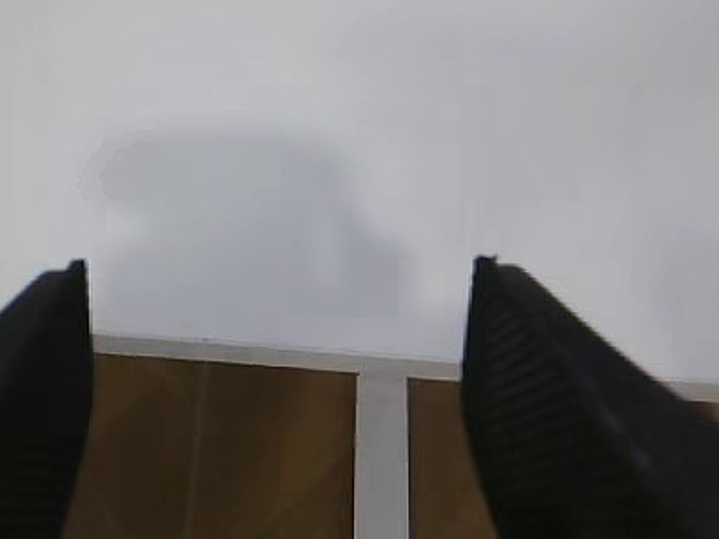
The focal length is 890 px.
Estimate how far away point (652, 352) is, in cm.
33.6
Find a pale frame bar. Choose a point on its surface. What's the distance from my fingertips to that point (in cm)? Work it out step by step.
Where the fingertips would meet: at (277, 327), depth ~ 12.1 cm
Pale frame bar: at (382, 490), depth ~ 98.6 cm
Forward = object depth - fingertip depth = 98.6 - 12.1 = 86.5 cm
Right of the fingertips ~ 10.7 cm
Down from the fingertips ~ 36.1 cm
Total distance = sqrt(forward**2 + right**2 + down**2) = sqrt(86.5**2 + 10.7**2 + 36.1**2) = 94.3 cm
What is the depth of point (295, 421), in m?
1.032
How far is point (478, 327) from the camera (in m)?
0.115
